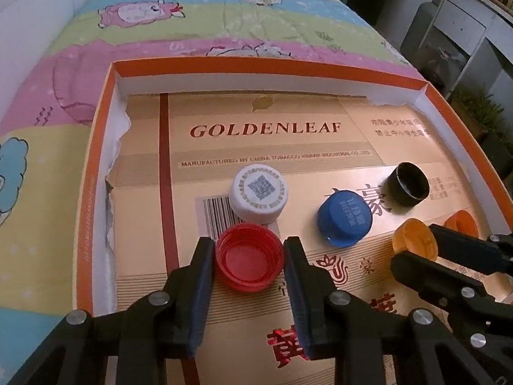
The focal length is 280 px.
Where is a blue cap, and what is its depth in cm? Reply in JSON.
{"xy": [343, 217], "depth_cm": 13.8}
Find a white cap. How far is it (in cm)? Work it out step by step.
Pixel: (259, 192)
Endpoints: (232, 185), (285, 203)
Apparent span = sqrt((285 - 232)^2 + (203 - 185)^2) = 56 px
Physical span ≈ 2.8 cm
Depth = focal length * physical span / apparent span = 280 * 2.8 / 56 = 14.0 cm
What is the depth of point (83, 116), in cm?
17.5
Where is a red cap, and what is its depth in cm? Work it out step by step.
Pixel: (249, 254)
Endpoints: (249, 223), (249, 292)
Apparent span = 292 - 223 = 69 px
Physical span ≈ 3.1 cm
Depth = focal length * physical span / apparent span = 280 * 3.1 / 69 = 12.6 cm
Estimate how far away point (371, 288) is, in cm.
13.2
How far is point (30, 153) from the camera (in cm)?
14.7
